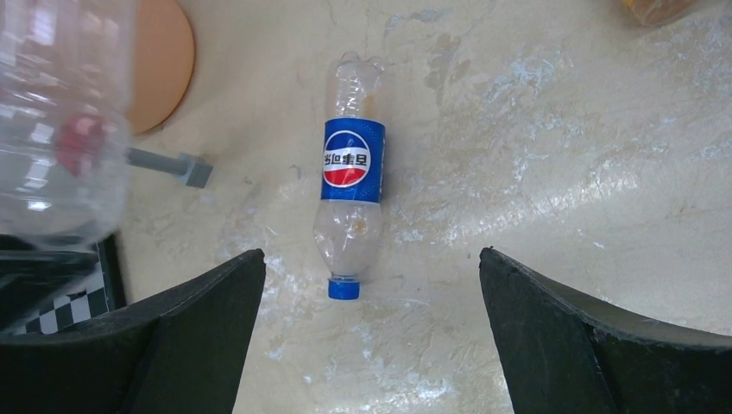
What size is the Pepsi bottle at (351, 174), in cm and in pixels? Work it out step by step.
True span ≈ 23.0 cm
Edges: (340, 298), (363, 60)
Span in pixels = √((363 - 340)² + (298 - 60)²) = 239 px
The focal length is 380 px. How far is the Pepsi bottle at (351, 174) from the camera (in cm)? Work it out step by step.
Depth = focal length × true span / span in pixels = 380 × 23.0 / 239 = 36.6 cm
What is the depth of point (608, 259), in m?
0.313
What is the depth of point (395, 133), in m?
0.391
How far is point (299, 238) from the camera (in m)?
0.422
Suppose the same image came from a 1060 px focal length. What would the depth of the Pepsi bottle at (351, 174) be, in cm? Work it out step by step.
Depth = focal length × true span / span in pixels = 1060 × 23.0 / 239 = 102.0 cm
